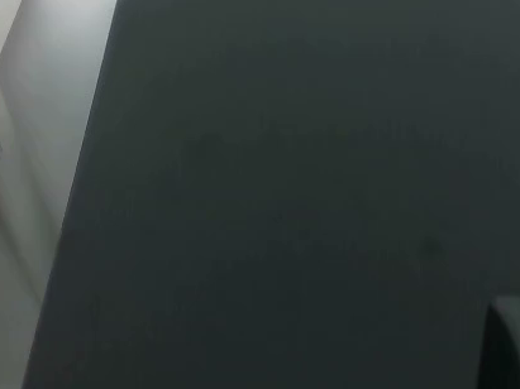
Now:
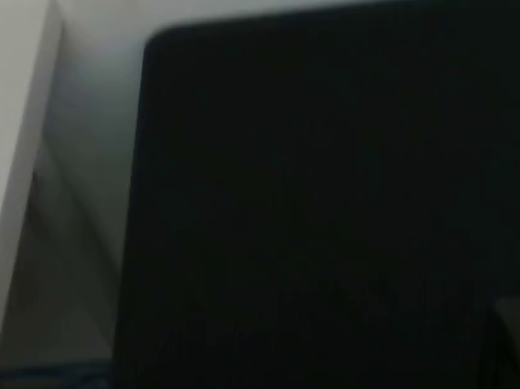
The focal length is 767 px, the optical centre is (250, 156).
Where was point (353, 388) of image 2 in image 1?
[321, 297]
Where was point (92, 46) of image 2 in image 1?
[62, 0]
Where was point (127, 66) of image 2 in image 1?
[97, 26]
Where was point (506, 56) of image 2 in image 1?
[495, 8]
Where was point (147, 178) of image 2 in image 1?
[107, 105]
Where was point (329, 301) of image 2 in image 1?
[298, 216]
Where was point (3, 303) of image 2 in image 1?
out of view
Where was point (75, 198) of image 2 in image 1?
[34, 180]
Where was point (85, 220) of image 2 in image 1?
[43, 207]
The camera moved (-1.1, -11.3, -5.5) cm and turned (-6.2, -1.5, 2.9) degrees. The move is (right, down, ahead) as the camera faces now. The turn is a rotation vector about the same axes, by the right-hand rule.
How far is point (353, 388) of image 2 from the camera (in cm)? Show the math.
In image 1: (321, 297)
Lens distortion: small
Corrected for the turn = (321, 297) rotated by (6.2, 1.5, -2.9) degrees = (345, 209)
Shift in y = 209 - 388 = -179 px
Pixels from centre = 209 - 156 = 53 px
Depth = (focal length * move down - pixels from centre * move ahead) / shift = (767 * (-11.3) - 53 * (-5.5)) / (-179) = (-8667.1 - (-291.5)) / (-179) = -8375.6 / (-179) = 46.8 cm
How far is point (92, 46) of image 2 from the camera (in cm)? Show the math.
In image 1: (62, 0)
Lens distortion: small
Corrected for the turn = (62, 0) rotated by (6.2, 1.5, -2.9) degrees = (68, -78)
Shift in y = -78 - 46 = -124 px
Pixels from centre = -78 - 156 = -234 px
Depth = (focal length * move down - pixels from centre * move ahead) / shift = (767 * (-11.3) - (-234) * (-5.5)) / (-124) = (-8667.1 - 1287) / (-124) = -9954.1 / (-124) = 80.3 cm
